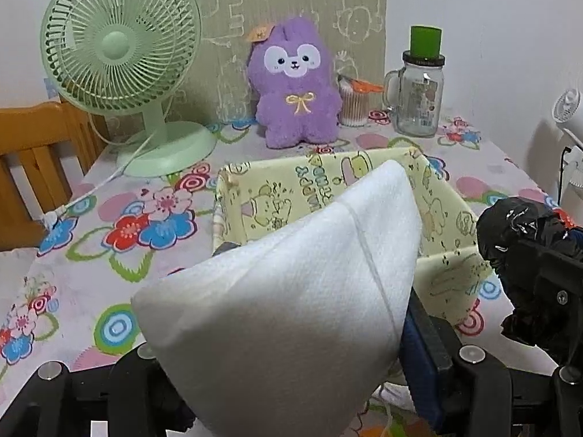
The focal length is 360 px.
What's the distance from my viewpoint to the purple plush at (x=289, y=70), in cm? Roughly 53.0 cm from the viewpoint.
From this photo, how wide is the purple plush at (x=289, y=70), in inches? I'd estimate 4.8 in.
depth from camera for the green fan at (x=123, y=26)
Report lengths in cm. Depth: 34.1 cm.
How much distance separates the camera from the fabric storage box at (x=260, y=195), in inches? Estimated at 13.1 in.
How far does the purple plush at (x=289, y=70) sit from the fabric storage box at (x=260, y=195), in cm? My estimate is 27.6 cm.
